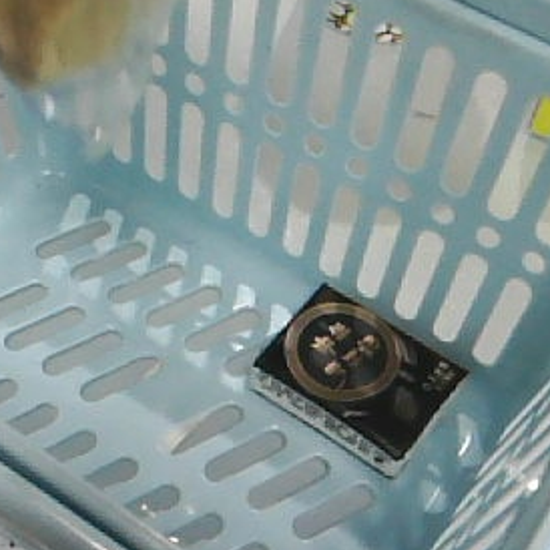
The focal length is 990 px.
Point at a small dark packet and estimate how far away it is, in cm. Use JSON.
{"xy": [342, 370], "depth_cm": 40.9}
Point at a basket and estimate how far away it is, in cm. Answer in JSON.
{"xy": [456, 141], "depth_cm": 34.4}
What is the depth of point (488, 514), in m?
0.290
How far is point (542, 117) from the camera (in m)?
0.319
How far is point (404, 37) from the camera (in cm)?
32.7
